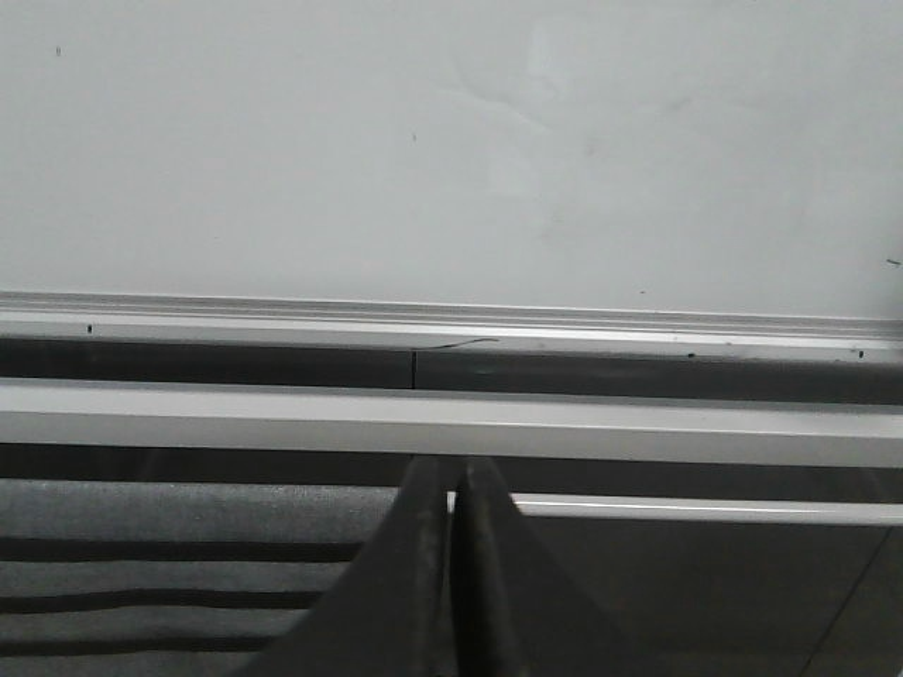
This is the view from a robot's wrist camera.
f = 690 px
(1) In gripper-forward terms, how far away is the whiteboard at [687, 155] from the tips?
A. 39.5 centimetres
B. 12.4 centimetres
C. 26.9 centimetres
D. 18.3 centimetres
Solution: B
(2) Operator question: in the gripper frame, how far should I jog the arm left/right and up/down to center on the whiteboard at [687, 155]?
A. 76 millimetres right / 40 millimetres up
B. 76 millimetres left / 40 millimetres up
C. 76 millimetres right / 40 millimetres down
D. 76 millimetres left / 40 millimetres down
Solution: A
